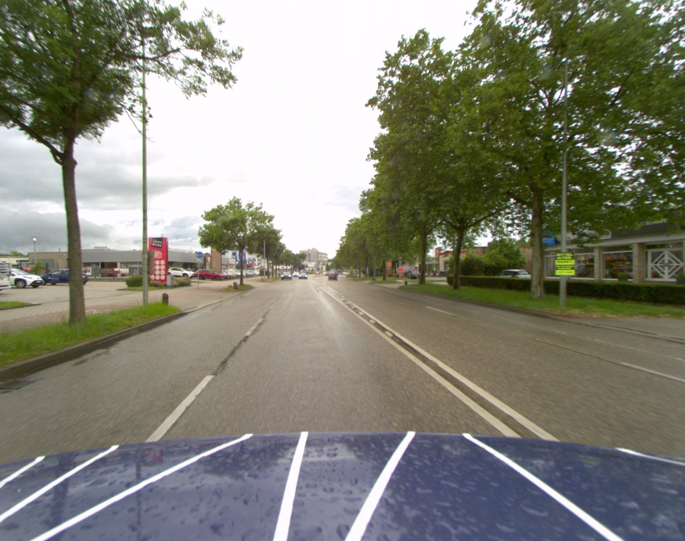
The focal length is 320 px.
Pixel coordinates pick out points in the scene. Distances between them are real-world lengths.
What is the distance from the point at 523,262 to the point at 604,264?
1633 centimetres

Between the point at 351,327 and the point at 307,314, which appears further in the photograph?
the point at 307,314

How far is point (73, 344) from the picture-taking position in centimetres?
626

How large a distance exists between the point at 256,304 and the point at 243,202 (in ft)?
48.0

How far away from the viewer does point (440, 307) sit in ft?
51.8

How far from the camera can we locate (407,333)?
8.66 m

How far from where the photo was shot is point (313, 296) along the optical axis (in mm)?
20384

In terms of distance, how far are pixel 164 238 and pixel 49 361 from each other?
2315cm

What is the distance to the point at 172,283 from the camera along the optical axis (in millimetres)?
24857

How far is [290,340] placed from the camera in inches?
299

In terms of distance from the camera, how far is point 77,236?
6999mm

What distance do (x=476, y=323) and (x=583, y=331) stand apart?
2.89 metres

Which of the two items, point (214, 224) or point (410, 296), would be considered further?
point (214, 224)

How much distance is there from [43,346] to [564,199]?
57.5ft

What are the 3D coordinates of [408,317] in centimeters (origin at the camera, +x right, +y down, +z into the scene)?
(232, 171, 1197)

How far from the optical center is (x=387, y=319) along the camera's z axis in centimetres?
1118

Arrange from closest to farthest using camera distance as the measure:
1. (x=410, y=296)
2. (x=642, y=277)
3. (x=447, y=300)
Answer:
(x=447, y=300), (x=410, y=296), (x=642, y=277)

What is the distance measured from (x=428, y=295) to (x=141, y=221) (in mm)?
19302

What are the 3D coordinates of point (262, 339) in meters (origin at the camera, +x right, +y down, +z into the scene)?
(-2.05, 1.74, 7.79)

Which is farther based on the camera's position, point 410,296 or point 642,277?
point 642,277

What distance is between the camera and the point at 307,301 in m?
17.3

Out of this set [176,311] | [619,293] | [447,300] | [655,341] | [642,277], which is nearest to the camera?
[655,341]

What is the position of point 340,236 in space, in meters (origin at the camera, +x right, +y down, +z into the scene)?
(-0.79, -6.76, 64.04)
